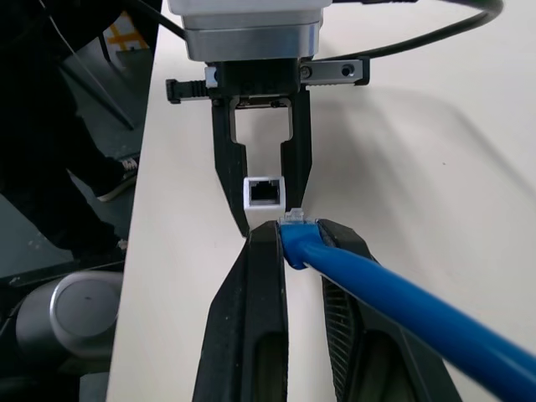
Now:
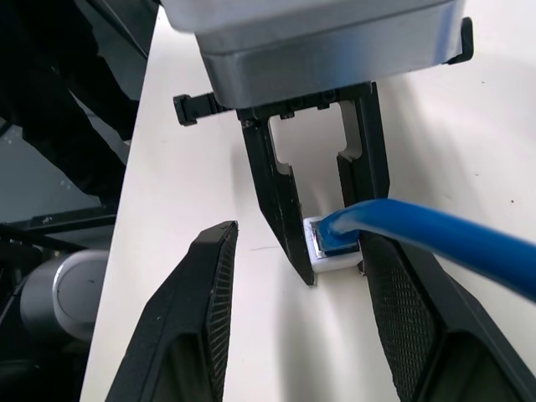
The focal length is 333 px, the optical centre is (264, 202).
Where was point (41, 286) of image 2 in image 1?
[37, 306]
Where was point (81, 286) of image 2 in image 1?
[78, 302]
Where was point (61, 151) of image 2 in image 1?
[37, 204]
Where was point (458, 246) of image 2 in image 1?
on the gripper
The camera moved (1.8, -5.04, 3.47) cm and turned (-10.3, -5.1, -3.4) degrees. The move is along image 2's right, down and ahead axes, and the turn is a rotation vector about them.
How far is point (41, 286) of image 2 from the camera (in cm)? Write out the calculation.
Same point in image 1: (37, 306)
Lens distortion: small
Without the rotation = (37, 306) rotated by (10.3, 5.1, 3.4) degrees = (81, 228)
Parallax in y = 228 − 286 = -58 px
Pixels from centre = 228 − 202 = 26 px
Depth = (focal length × move down − pixels from centre × move ahead) ÷ parallax = (333 × (-5.04) − 26 × 3.47) ÷ (-58) = (-1678.32 − 90.22) ÷ (-58) = -1768.54 ÷ (-58) = 30.5 cm
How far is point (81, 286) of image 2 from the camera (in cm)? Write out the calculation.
Same point in image 1: (78, 302)
Lens distortion: small
Without the rotation = (78, 302) rotated by (10.3, 5.1, 3.4) degrees = (117, 227)
Parallax in y = 227 − 286 = -59 px
Pixels from centre = 227 − 202 = 25 px
Depth = (focal length × move down − pixels from centre × move ahead) ÷ parallax = (333 × (-5.04) − 25 × 3.47) ÷ (-59) = (-1678.32 − 86.75) ÷ (-59) = -1765.07 ÷ (-59) = 29.9 cm
